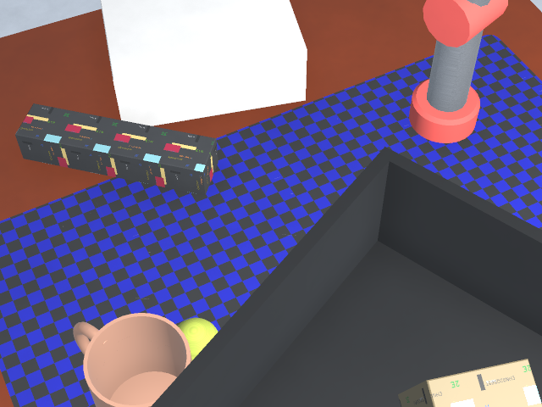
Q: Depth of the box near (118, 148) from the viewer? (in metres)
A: 0.88
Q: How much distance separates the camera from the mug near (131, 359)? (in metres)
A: 0.75
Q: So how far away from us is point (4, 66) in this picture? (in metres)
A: 1.01
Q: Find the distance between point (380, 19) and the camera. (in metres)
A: 1.05
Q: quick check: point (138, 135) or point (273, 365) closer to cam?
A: point (273, 365)
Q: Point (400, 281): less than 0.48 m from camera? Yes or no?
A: No
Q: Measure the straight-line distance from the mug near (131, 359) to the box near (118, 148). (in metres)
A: 0.23
